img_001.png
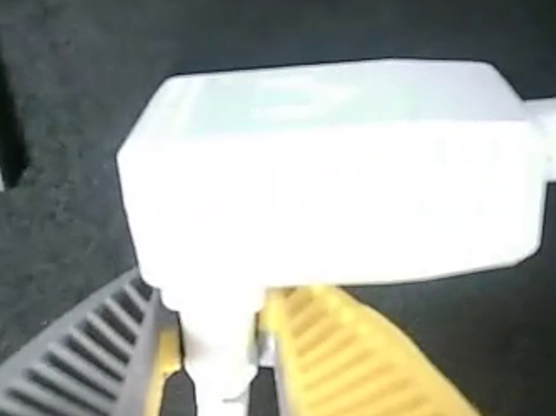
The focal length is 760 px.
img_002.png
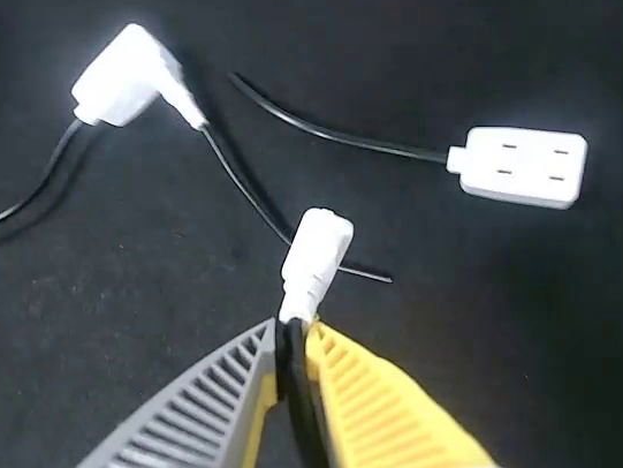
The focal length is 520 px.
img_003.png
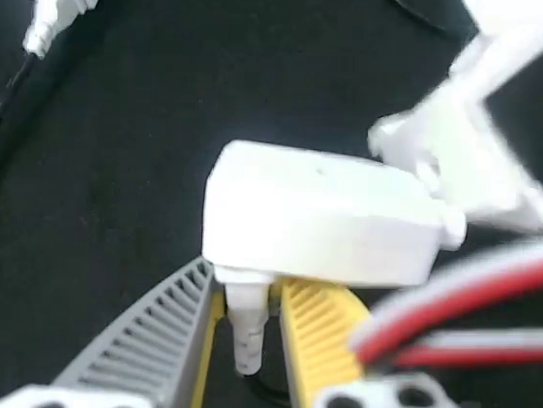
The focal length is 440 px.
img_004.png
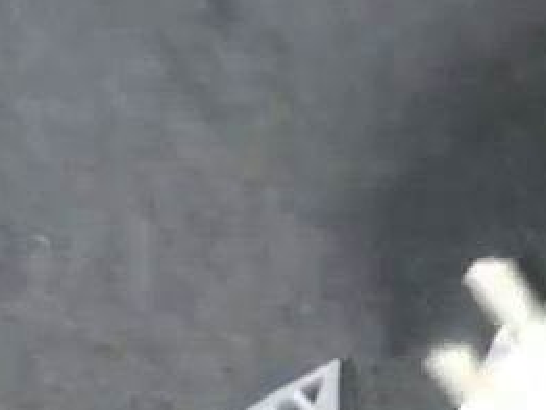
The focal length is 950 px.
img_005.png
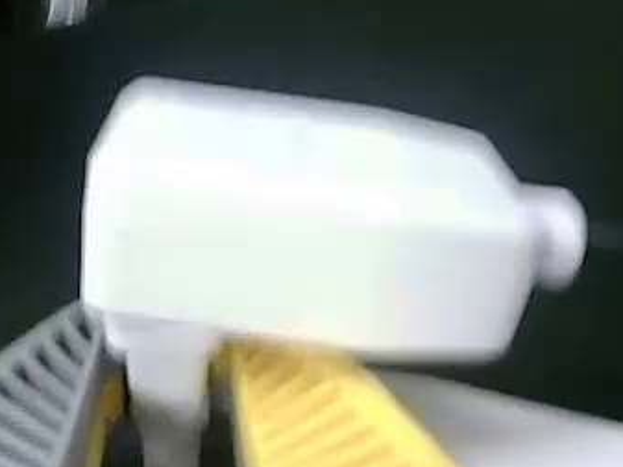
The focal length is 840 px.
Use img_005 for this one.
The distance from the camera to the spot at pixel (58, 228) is 13.4 cm.
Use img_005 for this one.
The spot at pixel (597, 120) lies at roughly 14.0 cm from the camera.
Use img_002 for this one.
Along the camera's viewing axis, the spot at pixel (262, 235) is 27.0 cm out.
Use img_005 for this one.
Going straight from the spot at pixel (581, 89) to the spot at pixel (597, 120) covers 0.6 cm.
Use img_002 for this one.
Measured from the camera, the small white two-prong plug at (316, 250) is 14.4 cm away.
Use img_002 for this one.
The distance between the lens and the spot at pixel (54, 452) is 28.1 cm.
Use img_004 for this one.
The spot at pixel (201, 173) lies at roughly 12.2 cm from the camera.
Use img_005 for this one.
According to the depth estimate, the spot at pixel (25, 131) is 14.5 cm from the camera.
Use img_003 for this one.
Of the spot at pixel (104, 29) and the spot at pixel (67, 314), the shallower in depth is the spot at pixel (67, 314).
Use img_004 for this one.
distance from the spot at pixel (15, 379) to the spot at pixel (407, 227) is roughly 6.0 cm
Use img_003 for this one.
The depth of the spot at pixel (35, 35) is 19.6 cm.
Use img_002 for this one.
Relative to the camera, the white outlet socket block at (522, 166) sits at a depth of 23.1 cm.
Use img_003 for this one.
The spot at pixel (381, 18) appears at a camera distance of 25.3 cm.
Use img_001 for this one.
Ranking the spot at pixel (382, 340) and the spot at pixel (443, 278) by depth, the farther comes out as the spot at pixel (443, 278).
